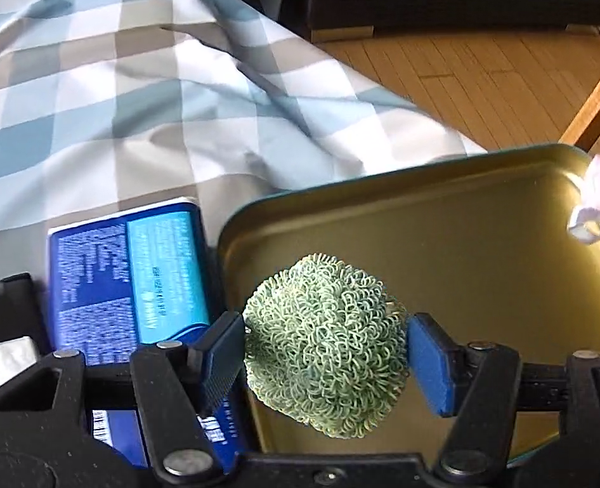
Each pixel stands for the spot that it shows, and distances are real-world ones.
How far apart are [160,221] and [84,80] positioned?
24.0 cm

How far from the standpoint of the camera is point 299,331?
0.445 ft

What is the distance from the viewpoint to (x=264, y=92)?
40.0cm

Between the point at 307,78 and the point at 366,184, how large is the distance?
197mm

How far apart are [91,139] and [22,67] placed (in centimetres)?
16.7

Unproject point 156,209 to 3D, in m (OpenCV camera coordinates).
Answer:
(-0.084, -0.020, 0.268)

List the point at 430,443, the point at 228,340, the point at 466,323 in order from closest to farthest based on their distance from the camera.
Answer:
1. the point at 228,340
2. the point at 430,443
3. the point at 466,323

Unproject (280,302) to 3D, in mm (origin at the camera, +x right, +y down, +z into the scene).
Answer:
(-6, 18, 143)

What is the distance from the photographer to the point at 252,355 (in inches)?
5.63

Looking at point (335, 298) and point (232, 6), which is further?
point (232, 6)

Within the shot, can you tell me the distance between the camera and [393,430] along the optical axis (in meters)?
0.26

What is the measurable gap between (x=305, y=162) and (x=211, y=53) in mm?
151

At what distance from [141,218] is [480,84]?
3.122ft

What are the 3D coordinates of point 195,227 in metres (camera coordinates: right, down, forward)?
(-0.059, -0.009, 0.265)

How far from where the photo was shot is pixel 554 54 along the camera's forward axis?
107.7 cm

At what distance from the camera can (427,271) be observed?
0.31m

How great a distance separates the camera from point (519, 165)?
342mm

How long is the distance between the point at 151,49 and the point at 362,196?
0.27m

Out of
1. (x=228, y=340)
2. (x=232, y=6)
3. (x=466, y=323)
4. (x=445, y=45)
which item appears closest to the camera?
(x=228, y=340)

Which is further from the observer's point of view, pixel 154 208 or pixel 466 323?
pixel 466 323

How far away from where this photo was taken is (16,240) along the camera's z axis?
31.8 cm

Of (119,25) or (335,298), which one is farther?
(119,25)

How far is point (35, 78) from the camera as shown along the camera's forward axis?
0.41m
